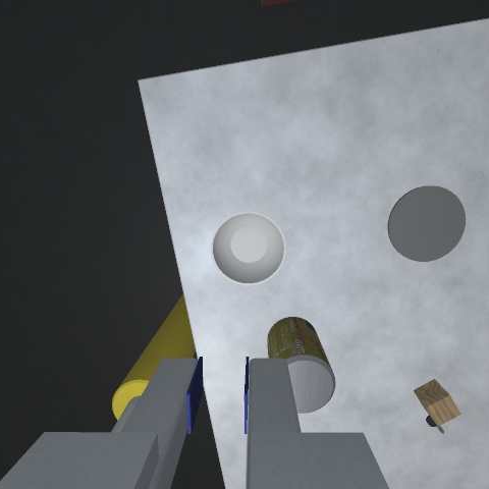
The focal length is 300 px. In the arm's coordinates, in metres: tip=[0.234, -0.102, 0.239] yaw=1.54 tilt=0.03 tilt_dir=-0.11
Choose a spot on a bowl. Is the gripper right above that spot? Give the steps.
Bowl: pixel (248, 248)
Where the gripper would land: (247, 234)
Error right in the picture ~ 0.001 m
Error up in the picture ~ -0.019 m
Picture right, in the arm's axes = (cos(yaw), sin(yaw)) = (cos(1.54), sin(1.54)) = (0.031, 1.000)
Picture up, in the arm's axes = (-sin(yaw), cos(yaw)) = (-1.000, 0.031)
Move = error right * picture right + error up * picture up = 0.001 * (0.031, 1.000) + (-0.019) * (-1.000, 0.031) = (0.019, 0.000) m
New position = tip + move = (0.234, -0.102) + (0.019, 0.000) = (0.253, -0.102) m
Distance to move = sqrt(0.019**2 + 0.000**2) = 0.019 m
Lined up (within 0.02 m)? 0.019 < 0.02, so yes
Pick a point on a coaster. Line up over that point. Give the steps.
Coaster: pixel (426, 223)
Where the gripper would land: (247, 234)
Error right in the picture ~ 0.245 m
Error up in the picture ~ 0.017 m
Picture right, in the arm's axes = (cos(yaw), sin(yaw)) = (cos(1.54), sin(1.54)) = (0.031, 1.000)
Picture up, in the arm's axes = (-sin(yaw), cos(yaw)) = (-1.000, 0.031)
Move = error right * picture right + error up * picture up = 0.245 * (0.031, 1.000) + 0.017 * (-1.000, 0.031) = (-0.009, 0.246) m
New position = tip + move = (0.234, -0.102) + (-0.009, 0.246) = (0.225, 0.144) m
Distance to move = sqrt((-0.009)**2 + 0.246**2) = 0.246 m
Lined up already (within 0.02 m)? 0.246 >= 0.02, so no
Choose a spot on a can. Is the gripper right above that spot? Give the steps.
Can: pixel (303, 362)
Where the gripper would land: (247, 234)
Error right in the picture ~ 0.064 m
Error up in the picture ~ -0.126 m
Picture right, in the arm's axes = (cos(yaw), sin(yaw)) = (cos(1.54), sin(1.54)) = (0.031, 1.000)
Picture up, in the arm's axes = (-sin(yaw), cos(yaw)) = (-1.000, 0.031)
Move = error right * picture right + error up * picture up = 0.064 * (0.031, 1.000) + (-0.126) * (-1.000, 0.031) = (0.128, 0.060) m
New position = tip + move = (0.234, -0.102) + (0.128, 0.060) = (0.362, -0.042) m
Distance to move = sqrt(0.128**2 + 0.060**2) = 0.141 m
Lined up (within 0.02 m)? 0.141 >= 0.02, so no
